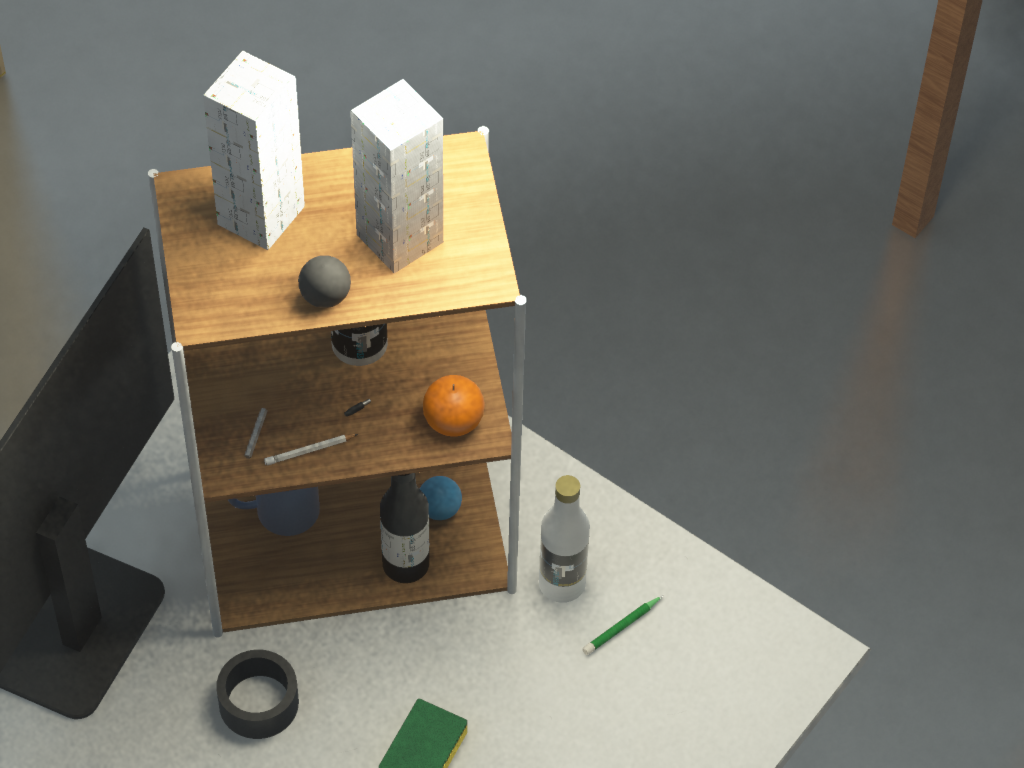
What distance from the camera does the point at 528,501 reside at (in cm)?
371.2

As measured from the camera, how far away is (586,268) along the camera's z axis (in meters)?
4.939

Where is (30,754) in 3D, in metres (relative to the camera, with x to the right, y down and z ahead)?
(-0.588, 0.452, 3.498)

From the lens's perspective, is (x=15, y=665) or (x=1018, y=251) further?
(x=1018, y=251)

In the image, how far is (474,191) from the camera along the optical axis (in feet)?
10.493

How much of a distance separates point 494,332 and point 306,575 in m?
1.291

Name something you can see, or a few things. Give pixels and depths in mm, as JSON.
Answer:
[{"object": "monitor", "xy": [68, 490], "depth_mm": 3401}, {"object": "box", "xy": [398, 175], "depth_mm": 2998}]

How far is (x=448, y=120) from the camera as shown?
16.792 feet

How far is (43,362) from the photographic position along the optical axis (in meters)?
4.812

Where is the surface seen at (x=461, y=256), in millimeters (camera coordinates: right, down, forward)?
(-55, -140, 3148)

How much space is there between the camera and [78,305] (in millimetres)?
4879

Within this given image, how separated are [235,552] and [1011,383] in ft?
5.518

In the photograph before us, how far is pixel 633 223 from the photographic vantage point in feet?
16.388

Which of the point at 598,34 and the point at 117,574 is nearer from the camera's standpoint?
the point at 117,574

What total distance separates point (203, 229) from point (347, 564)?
2.097 feet

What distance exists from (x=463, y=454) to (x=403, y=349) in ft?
0.547

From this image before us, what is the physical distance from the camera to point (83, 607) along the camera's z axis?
3.518 meters

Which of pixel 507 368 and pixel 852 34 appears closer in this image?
pixel 507 368
